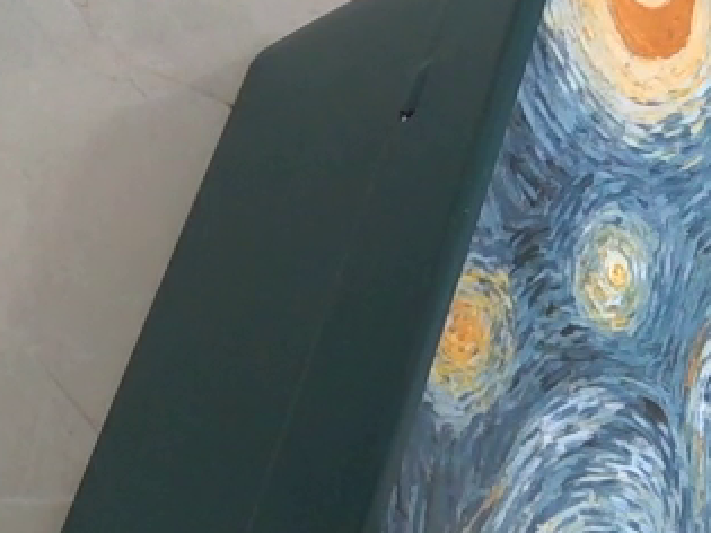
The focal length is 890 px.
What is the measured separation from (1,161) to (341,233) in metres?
0.063

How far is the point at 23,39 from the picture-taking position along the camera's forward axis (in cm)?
14.2

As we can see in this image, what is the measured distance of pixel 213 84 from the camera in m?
0.162

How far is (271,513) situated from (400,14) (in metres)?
0.068

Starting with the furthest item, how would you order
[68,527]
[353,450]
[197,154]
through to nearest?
1. [197,154]
2. [68,527]
3. [353,450]

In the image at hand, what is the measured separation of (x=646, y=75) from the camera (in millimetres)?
112

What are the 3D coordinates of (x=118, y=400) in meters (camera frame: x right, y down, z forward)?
(-0.039, 0.022, 0.142)

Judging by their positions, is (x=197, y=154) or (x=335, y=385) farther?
(x=197, y=154)

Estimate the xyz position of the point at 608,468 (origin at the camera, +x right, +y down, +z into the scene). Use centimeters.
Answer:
(3.0, 2.4, 10.5)

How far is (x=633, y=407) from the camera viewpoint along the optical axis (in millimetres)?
108

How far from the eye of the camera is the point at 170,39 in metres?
0.158

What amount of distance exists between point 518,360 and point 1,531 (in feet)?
0.287

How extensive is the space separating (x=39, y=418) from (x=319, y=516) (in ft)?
0.229

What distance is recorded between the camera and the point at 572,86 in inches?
4.08

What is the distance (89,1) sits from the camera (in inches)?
5.87

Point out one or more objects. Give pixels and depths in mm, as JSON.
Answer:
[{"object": "tin", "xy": [621, 348], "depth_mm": 107}]

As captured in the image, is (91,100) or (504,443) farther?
(91,100)

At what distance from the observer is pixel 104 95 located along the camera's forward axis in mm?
149
